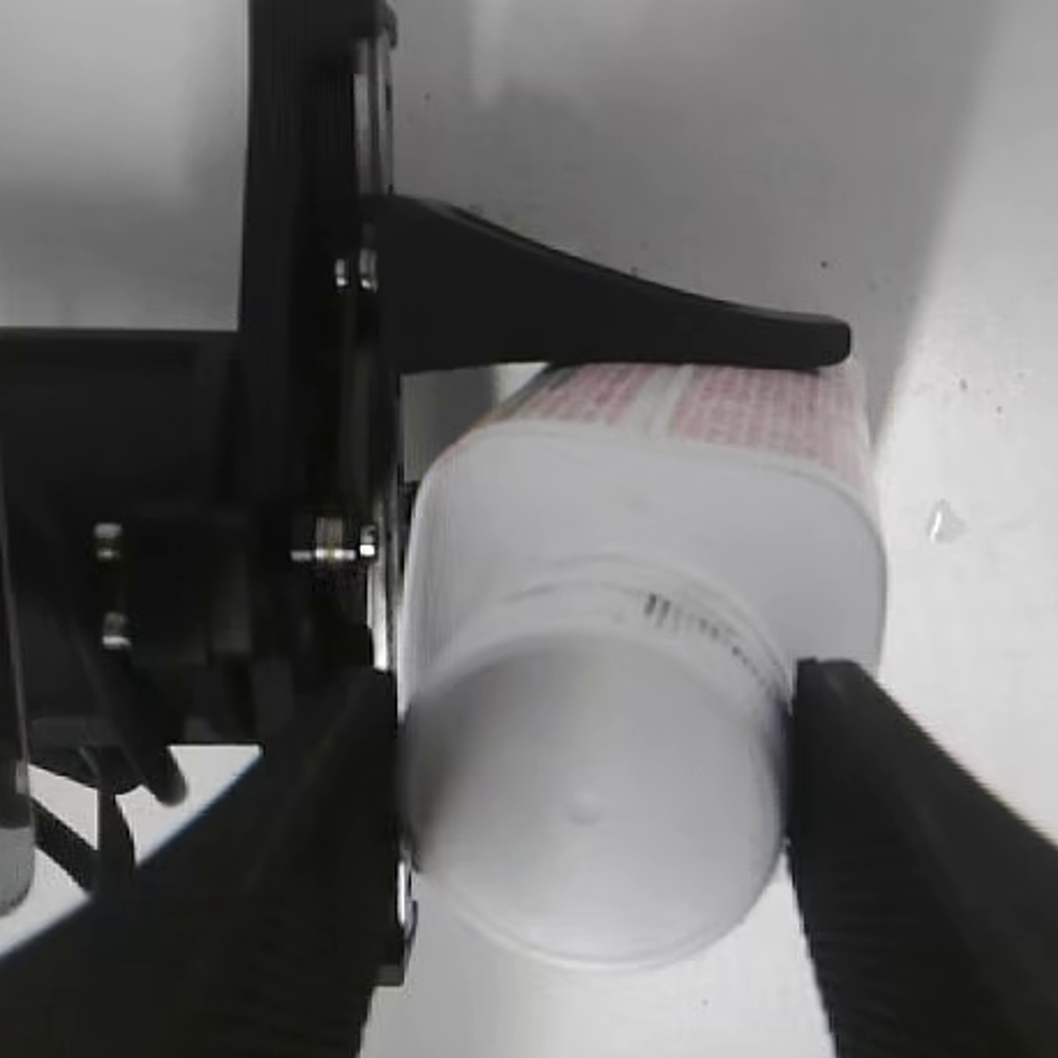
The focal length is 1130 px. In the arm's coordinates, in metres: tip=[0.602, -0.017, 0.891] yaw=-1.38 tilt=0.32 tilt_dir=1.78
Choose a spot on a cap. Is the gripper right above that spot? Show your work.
Cap: at (587, 798)
Where the gripper would land: (599, 749)
Offset right in the image ≈ 0.003 m
Offset up in the image ≈ 0.005 m, ignoring height (the point only appears below the landing spot because of the viewpoint)
Image right, in the arm's axes = (cos(yaw), sin(yaw)) = (cos(-1.38), sin(-1.38)) = (0.190, -0.982)
Image up, in the arm's axes = (-sin(yaw), cos(yaw)) = (0.982, 0.190)
Move = offset right · image right + offset up · image up = 0.003 · (0.190, -0.982) + 0.005 · (0.982, 0.190) = (0.005, -0.002) m
Target = tip + move = (0.602, -0.017) + (0.005, -0.002) = (0.607, -0.019) m
Distance to move = √(0.005² + (-0.002)²) = 0.005 m
Lined up (within 0.02 m)? 0.005 < 0.02, so yes
